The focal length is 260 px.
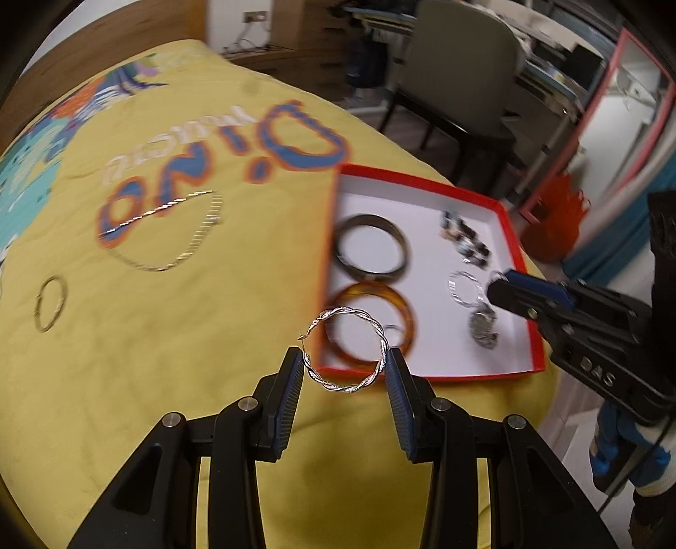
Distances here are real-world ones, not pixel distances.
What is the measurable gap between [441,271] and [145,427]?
301mm

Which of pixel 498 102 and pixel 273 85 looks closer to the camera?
pixel 273 85

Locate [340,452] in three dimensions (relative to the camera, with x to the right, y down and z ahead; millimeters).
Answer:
(-2, 116, 158)

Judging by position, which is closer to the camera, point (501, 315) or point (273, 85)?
point (501, 315)

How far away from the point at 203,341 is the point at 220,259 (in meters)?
0.077

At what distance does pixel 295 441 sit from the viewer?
0.159 metres

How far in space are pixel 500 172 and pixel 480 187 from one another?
0.574ft

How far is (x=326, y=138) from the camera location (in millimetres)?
335

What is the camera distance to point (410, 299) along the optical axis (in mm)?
228

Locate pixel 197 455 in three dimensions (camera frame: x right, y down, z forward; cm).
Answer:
(-4.8, 5.5, 6.3)

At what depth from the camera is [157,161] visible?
0.268 metres

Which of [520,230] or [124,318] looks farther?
[520,230]

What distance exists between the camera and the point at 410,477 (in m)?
0.154

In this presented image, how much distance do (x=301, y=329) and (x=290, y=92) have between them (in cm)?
50.3

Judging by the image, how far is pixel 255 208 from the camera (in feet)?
0.809

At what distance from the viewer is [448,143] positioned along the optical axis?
1384 mm

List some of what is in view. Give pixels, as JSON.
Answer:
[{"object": "plain gold bangle", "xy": [50, 303]}, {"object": "thin silver chain necklace", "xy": [192, 250]}]

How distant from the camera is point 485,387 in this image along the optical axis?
19.5cm
